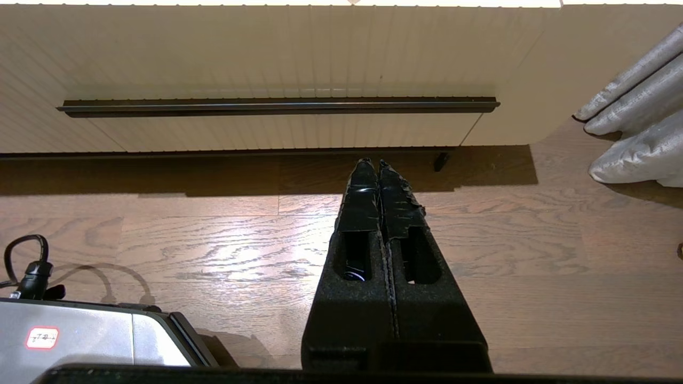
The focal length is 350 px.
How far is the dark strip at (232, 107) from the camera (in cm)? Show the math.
Real size ≈ 59.2 cm
Endpoints: (57, 109), (500, 104)
Size in pixels = √((500 - 57)² + (109 - 104)²) = 443 px
Distance from the camera = focal length · real size / size in pixels = 350 · 59.2 / 443 = 46.8 cm
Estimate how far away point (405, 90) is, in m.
0.459
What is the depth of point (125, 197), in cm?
70.9
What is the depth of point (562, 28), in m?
0.361
